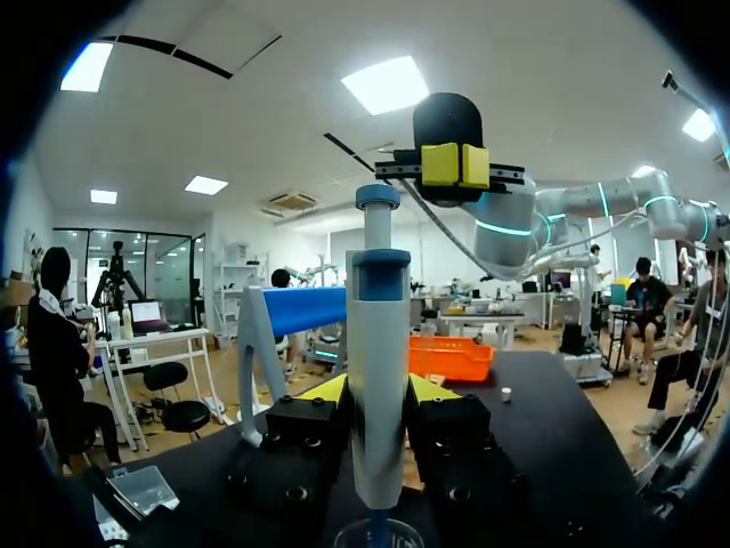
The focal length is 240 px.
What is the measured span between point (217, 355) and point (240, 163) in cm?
277.0

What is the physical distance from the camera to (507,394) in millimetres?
447

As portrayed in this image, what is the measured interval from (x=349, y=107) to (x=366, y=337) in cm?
240.3

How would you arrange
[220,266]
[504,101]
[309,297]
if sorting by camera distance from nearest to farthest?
1. [309,297]
2. [504,101]
3. [220,266]

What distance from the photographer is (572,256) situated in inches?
67.72

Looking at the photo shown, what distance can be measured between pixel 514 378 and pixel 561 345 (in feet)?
6.359

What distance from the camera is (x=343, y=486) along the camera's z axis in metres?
0.244

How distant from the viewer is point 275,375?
0.275 m

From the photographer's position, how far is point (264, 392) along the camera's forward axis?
80.47 inches

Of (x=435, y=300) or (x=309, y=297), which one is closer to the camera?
(x=309, y=297)

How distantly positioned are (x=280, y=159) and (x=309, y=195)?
54.60 inches

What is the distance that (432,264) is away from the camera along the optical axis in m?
5.494

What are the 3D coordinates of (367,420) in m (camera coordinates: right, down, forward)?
(-0.004, 0.059, 0.094)

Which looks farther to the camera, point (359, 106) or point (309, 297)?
point (359, 106)

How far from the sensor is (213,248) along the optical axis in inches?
155.67

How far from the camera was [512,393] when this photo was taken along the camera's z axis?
1.571 ft

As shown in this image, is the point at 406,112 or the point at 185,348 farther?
the point at 185,348

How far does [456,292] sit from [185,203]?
5.330 m

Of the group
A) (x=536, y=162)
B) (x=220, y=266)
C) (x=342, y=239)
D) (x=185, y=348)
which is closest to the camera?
(x=536, y=162)

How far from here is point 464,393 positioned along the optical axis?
1.715 feet

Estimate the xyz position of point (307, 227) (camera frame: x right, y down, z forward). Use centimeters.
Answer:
(-169.4, -142.8, 567.6)

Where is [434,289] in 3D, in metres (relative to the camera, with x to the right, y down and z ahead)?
(1.083, 0.067, 4.475)

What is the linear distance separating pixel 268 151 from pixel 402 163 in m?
2.952
